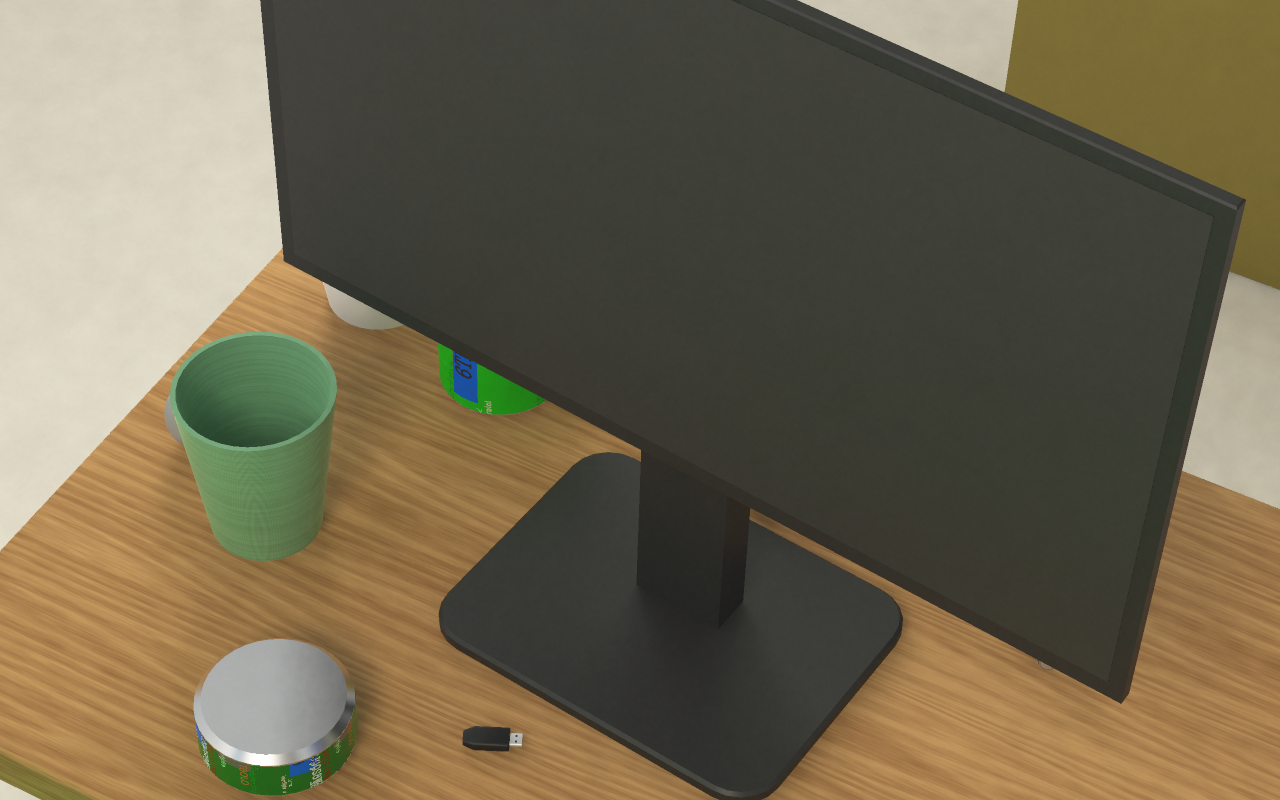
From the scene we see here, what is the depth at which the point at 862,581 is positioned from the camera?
5.295 ft

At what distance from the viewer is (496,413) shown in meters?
1.70

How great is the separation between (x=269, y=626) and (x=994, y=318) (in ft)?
1.65

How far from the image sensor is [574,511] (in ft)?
5.40

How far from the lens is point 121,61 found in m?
3.28

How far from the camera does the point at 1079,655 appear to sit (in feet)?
4.59

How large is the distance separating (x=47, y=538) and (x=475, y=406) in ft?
0.85

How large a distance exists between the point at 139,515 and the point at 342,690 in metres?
0.20

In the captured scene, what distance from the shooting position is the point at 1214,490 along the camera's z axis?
168.1 cm

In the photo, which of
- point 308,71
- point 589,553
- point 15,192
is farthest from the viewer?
point 15,192

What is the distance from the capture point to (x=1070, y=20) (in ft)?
9.71

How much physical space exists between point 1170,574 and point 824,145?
46.3cm

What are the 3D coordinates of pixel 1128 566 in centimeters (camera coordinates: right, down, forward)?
(22.7, 7.7, 133.8)

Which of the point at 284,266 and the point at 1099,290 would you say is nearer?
the point at 1099,290

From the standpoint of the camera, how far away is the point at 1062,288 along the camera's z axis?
4.111 feet

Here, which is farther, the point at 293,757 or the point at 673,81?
the point at 293,757

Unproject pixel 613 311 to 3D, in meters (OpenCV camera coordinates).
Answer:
(-0.013, -0.045, 1.453)
